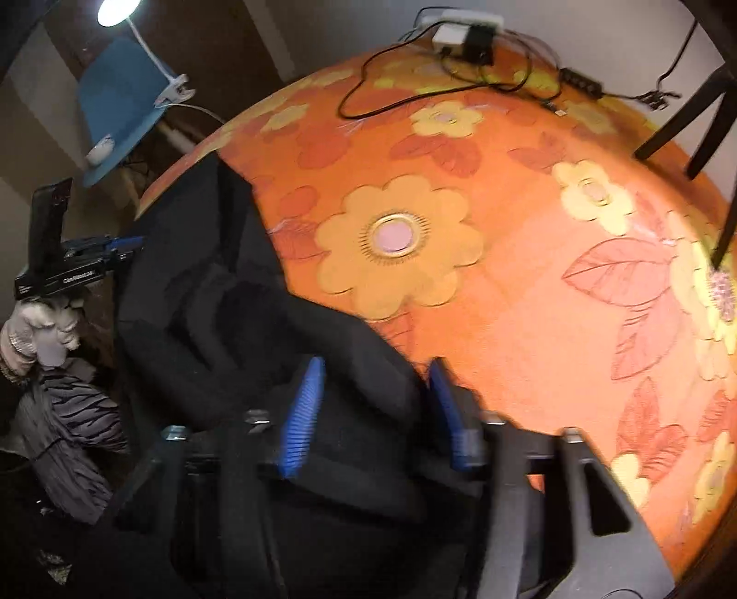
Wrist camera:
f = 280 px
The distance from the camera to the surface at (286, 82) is 126.8 cm.
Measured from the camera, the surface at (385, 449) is 10.3 cm away.
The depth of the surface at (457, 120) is 20.9 cm.
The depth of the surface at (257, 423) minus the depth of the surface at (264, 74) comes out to -109.3 cm.
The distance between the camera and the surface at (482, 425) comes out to 7.3 cm.
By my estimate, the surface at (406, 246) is 16.1 cm from the camera.
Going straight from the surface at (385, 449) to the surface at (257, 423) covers 5.6 cm.
